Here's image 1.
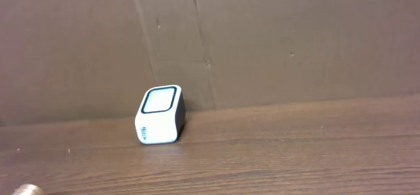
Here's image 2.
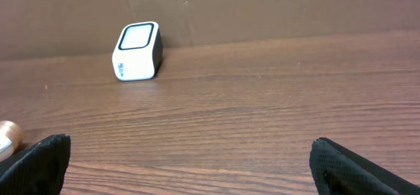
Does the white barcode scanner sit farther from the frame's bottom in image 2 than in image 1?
Yes.
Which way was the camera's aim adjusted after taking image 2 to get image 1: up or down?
Up.
